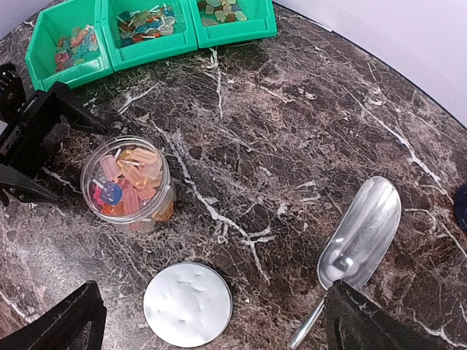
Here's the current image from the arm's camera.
> Sideways bump of the jar at column 125, row 182 with the gripper: leading edge is left or right, camera view?
left
> Suppose the metal scoop at column 355, row 251 slid a tiny bit left within the picture. Would its on-screen distance from the round whitish lid at column 188, row 302 grow?
no
> If the arm carries something sideways from the round whitish lid at column 188, row 302 to the metal scoop at column 355, row 251, which direction does it move across the picture, right or left?
right
